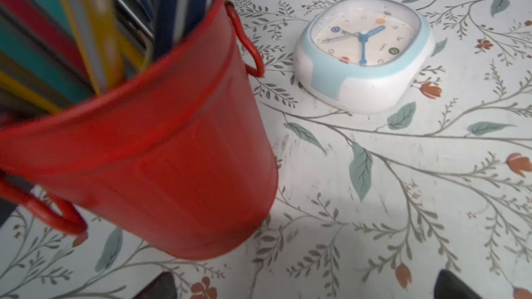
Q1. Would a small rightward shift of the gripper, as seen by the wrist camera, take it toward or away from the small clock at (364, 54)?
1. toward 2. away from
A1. 1. toward

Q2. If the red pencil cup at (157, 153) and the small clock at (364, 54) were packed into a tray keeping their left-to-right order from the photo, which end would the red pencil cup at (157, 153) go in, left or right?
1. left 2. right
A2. 1. left

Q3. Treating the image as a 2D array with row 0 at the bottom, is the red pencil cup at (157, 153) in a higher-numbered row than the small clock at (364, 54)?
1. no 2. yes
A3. 1. no

